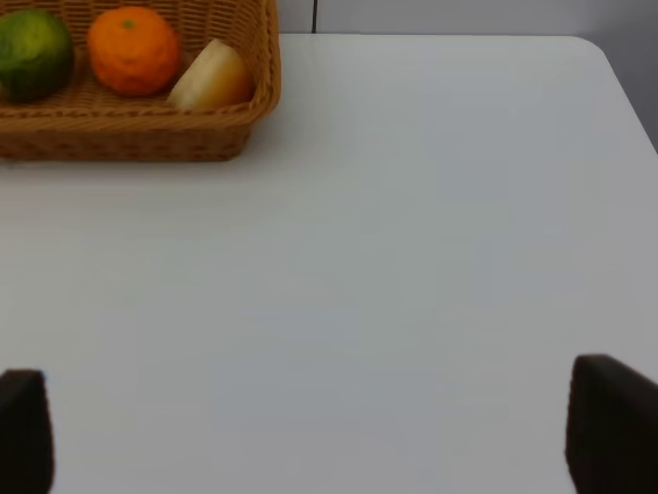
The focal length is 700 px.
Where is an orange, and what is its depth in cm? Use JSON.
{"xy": [135, 47], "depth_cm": 54.5}
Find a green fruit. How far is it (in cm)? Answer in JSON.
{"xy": [23, 52], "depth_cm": 52.7}
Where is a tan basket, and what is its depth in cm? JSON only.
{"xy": [85, 122], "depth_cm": 47.5}
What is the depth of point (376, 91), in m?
0.619
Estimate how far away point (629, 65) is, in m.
0.708
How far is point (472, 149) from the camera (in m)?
0.567
